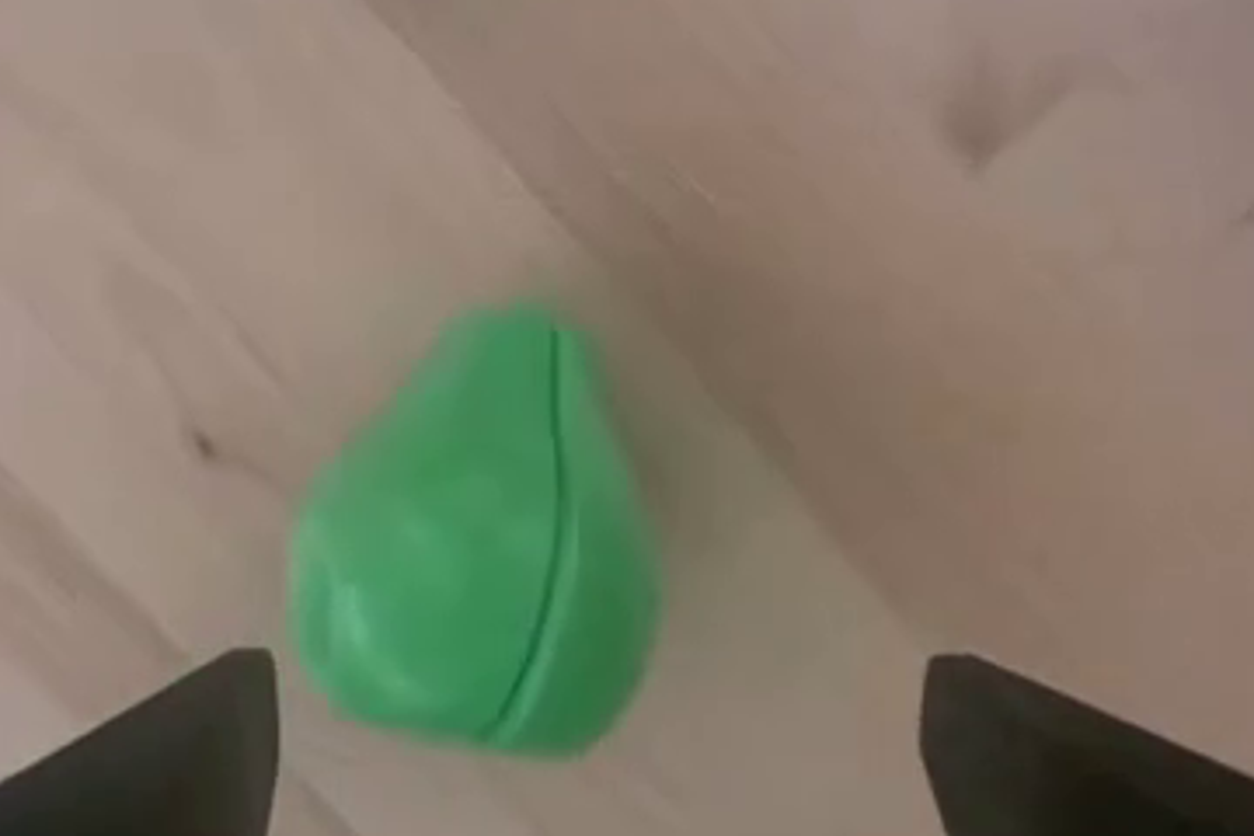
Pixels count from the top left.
the green pear-shaped plastic fruit grip opening	4.6cm.
